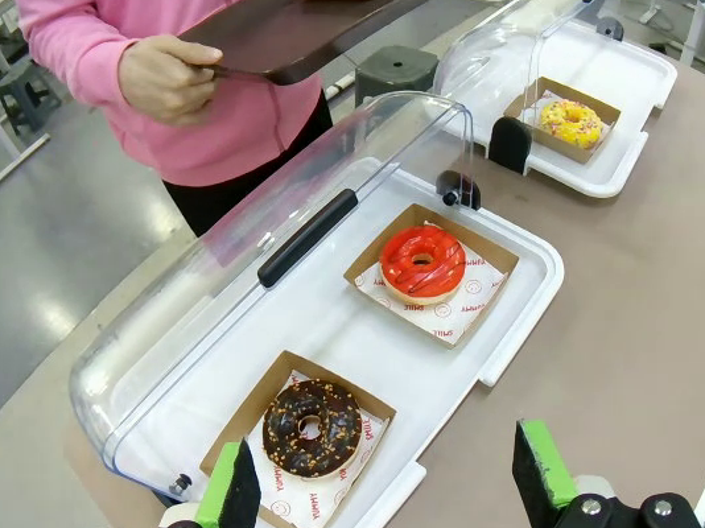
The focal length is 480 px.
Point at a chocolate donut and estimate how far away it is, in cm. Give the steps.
Location: (314, 457)
Edges: (312, 380), (312, 477)
Apparent size = 477 - 380 = 97 px
Real size: about 8.9 cm
Depth = focal length * real size / apparent size = 480 * 8.9 / 97 = 44.0 cm
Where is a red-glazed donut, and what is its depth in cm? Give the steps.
Location: (423, 259)
Edges: (382, 265), (465, 265)
Apparent size = 465 - 382 = 83 px
Real size: about 8.8 cm
Depth = focal length * real size / apparent size = 480 * 8.8 / 83 = 50.9 cm
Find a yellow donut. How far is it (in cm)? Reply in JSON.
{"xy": [573, 123], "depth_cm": 60.1}
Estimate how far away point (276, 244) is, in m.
0.34
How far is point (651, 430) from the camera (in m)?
0.41
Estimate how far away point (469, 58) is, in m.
0.53
